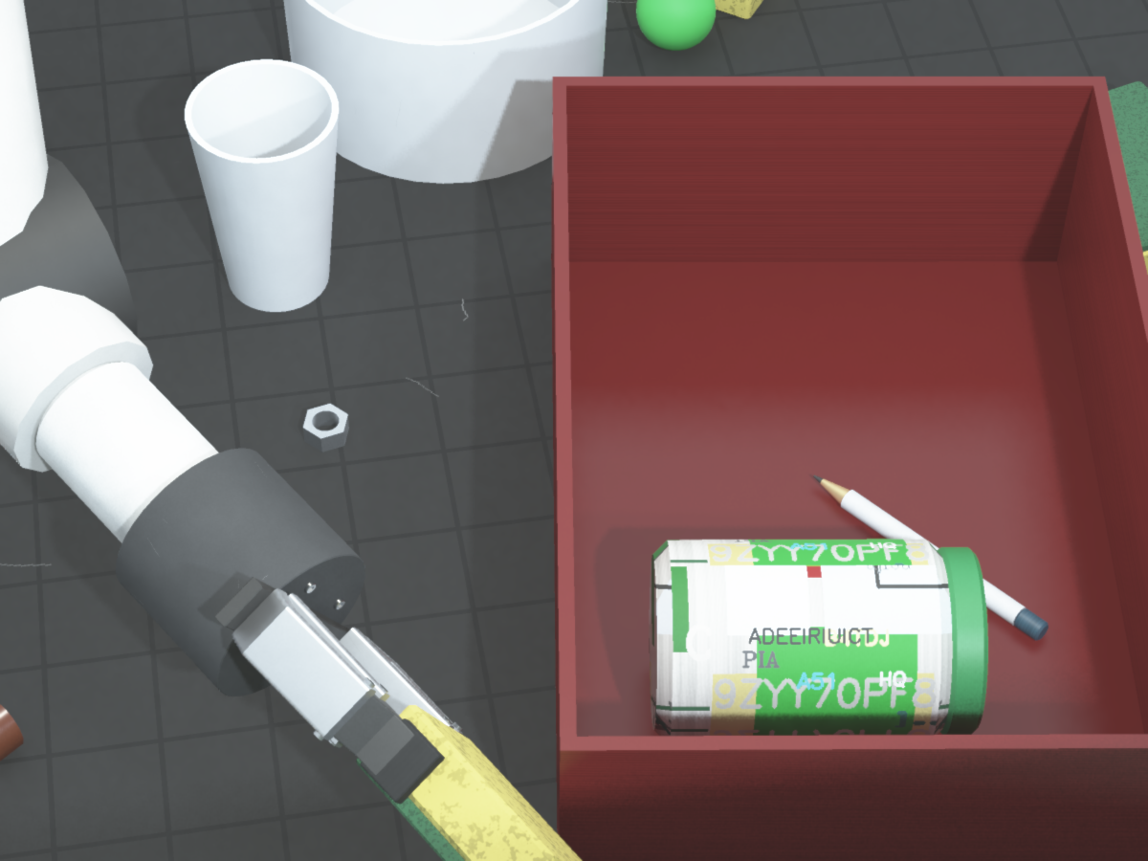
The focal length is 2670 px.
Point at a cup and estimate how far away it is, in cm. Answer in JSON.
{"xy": [274, 193], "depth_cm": 124.4}
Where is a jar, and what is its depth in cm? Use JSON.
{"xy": [816, 638], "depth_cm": 108.6}
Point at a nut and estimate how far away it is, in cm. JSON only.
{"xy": [322, 419], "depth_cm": 126.3}
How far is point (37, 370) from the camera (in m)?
1.058
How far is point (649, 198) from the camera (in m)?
1.303
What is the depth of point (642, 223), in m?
1.316
